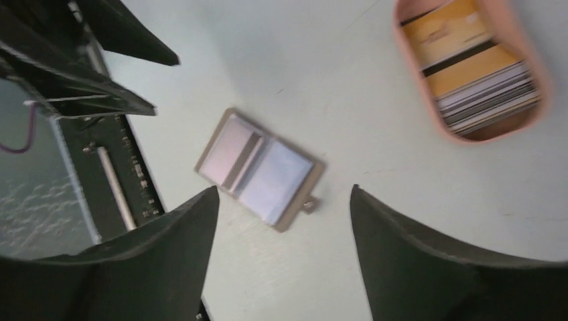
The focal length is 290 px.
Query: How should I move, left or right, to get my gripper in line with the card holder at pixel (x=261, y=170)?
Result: left
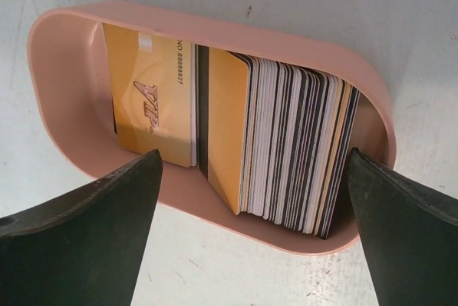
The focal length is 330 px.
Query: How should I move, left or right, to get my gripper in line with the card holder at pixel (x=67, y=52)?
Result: left
